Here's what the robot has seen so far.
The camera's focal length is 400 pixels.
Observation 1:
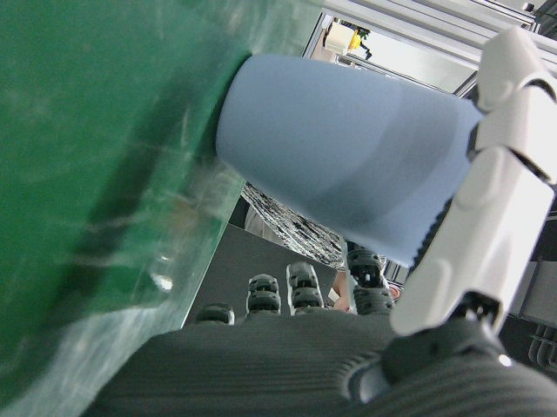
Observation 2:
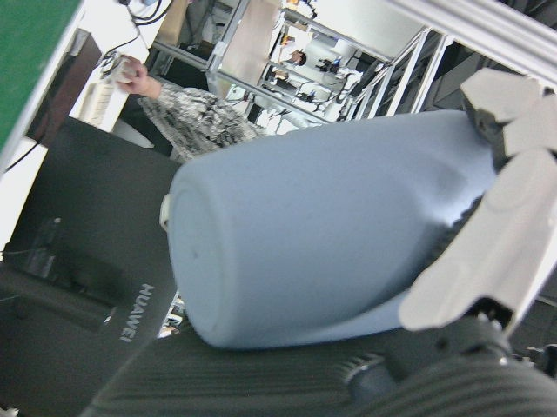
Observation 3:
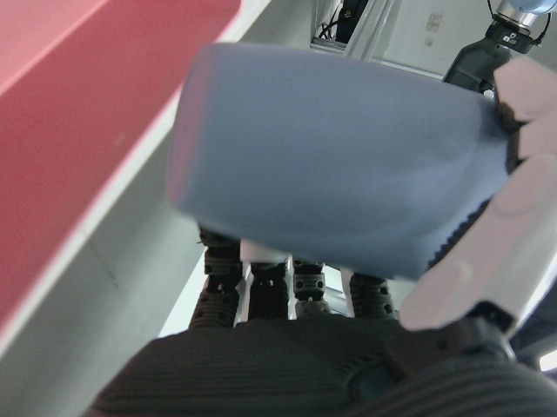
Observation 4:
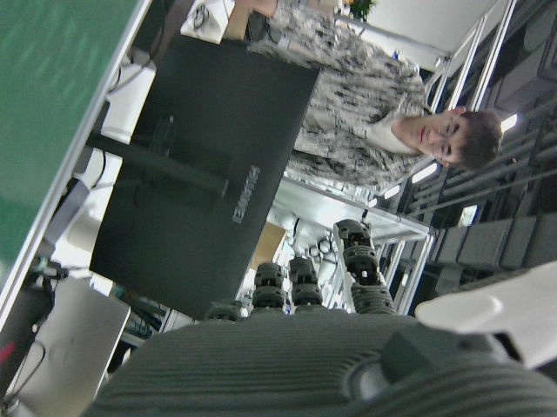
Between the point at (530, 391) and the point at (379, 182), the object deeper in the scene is the point at (379, 182).
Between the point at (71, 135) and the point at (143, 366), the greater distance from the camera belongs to the point at (71, 135).
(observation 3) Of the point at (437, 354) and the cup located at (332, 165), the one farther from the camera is the cup located at (332, 165).
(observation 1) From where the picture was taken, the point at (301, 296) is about 20 centimeters away.
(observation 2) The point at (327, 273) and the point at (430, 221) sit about 4 centimeters from each other.
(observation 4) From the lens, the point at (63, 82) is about 30 centimeters away.
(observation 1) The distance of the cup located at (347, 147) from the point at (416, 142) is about 2 centimeters.
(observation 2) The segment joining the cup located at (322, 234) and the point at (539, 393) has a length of 8 centimeters.
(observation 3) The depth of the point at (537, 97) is 9 centimeters.
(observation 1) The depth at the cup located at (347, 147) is 14 centimeters.
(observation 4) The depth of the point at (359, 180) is 164 centimeters.
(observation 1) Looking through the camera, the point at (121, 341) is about 17 centimeters away.
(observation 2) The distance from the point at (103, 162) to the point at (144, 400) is 70 centimeters.
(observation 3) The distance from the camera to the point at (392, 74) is 11 centimeters.
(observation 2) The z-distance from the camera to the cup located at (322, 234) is 14 centimeters.
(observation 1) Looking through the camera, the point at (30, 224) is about 8 centimeters away.
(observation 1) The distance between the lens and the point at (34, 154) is 7 centimeters.
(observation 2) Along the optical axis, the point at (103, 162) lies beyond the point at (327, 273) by 58 centimeters.
